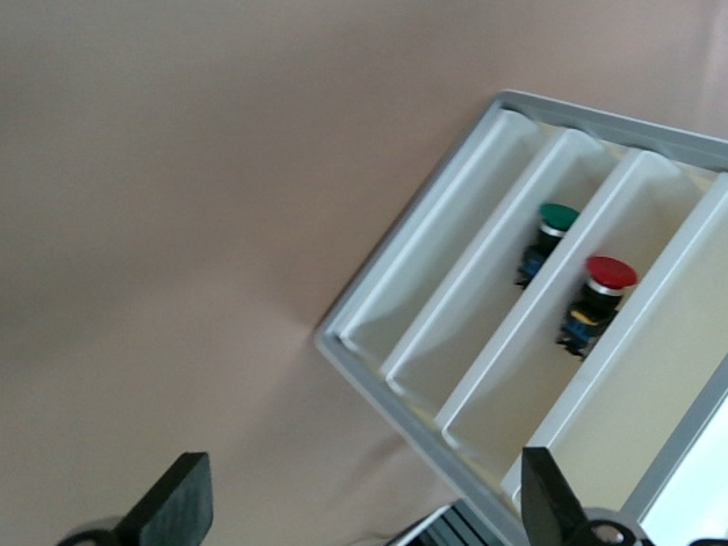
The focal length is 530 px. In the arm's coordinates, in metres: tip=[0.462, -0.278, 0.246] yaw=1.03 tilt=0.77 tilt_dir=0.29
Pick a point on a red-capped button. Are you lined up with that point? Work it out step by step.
Red-capped button: at (607, 270)
Going straight down, the gripper lands at: (154, 190)
Error right in the picture ~ 0.260 m
Error up in the picture ~ -0.079 m
Picture right, in the arm's axes = (cos(yaw), sin(yaw)) = (cos(1.03), sin(1.03)) = (0.515, 0.857)
Picture up, in the arm's axes = (-sin(yaw), cos(yaw)) = (-0.857, 0.515)
Move = error right * picture right + error up * picture up = 0.260 * (0.515, 0.857) + (-0.079) * (-0.857, 0.515) = (0.202, 0.182) m
Goal = tip + move = (0.462, -0.278) + (0.202, 0.182) = (0.664, -0.096) m
Length of the move = sqrt(0.202**2 + 0.182**2) = 0.272 m
Lined up (within 0.02 m)? 0.272 >= 0.02, so no
